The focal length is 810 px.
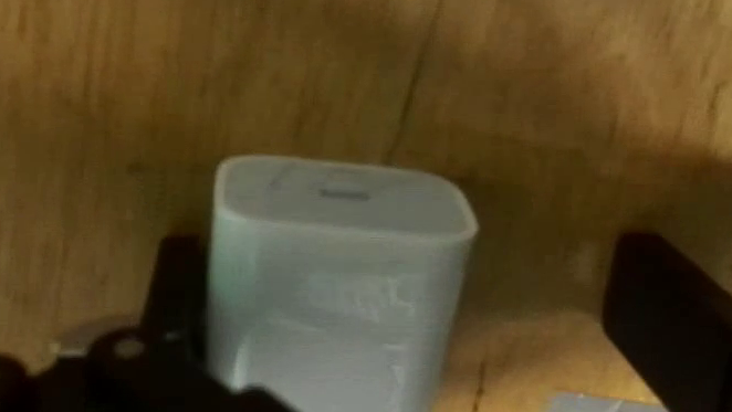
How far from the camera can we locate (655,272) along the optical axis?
15.0 cm

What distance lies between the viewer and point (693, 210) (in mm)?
151

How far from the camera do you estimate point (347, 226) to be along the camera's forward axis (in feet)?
0.41

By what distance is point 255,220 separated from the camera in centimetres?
12.2

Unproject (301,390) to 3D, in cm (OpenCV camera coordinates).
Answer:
(-1.1, 3.1, 13.4)

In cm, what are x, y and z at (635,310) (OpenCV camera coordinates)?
(5.0, 2.0, 15.8)

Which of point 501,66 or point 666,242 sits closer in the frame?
point 501,66

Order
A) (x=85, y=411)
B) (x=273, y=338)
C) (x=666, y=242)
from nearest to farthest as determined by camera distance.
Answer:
(x=85, y=411) < (x=273, y=338) < (x=666, y=242)

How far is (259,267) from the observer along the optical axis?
12.4 centimetres

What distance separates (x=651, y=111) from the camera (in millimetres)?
140

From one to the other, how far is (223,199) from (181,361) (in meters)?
0.03

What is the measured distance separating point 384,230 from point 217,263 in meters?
0.03

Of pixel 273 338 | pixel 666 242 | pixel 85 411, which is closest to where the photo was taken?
pixel 85 411

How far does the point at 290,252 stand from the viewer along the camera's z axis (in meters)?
0.12

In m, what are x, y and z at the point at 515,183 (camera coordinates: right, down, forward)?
(0.026, -0.004, 0.145)

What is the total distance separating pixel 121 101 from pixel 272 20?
28 millimetres

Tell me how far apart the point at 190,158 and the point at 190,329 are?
3.0 centimetres

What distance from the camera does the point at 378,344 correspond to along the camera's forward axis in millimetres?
132

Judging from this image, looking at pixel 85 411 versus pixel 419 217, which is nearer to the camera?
pixel 85 411

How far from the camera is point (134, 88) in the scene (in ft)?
0.43

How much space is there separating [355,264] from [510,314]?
1.72 inches

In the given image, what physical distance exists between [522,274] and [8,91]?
0.315 ft
